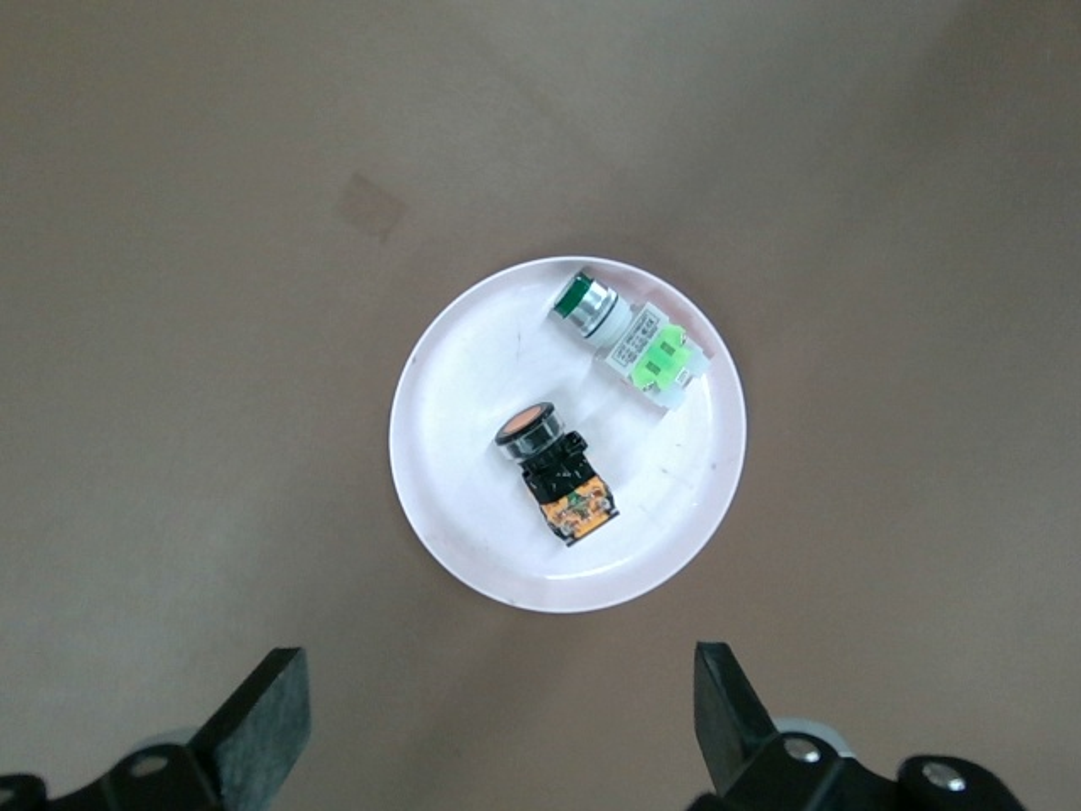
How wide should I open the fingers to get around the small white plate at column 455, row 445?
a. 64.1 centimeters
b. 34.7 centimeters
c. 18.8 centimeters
c. 18.8 centimeters
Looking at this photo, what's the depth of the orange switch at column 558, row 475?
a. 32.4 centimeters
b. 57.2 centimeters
a. 32.4 centimeters
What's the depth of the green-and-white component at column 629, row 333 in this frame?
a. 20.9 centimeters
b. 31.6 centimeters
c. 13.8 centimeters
b. 31.6 centimeters
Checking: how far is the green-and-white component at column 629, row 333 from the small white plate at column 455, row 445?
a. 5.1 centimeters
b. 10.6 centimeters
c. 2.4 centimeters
b. 10.6 centimeters
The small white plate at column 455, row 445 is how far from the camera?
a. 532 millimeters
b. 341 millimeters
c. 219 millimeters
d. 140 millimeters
b. 341 millimeters
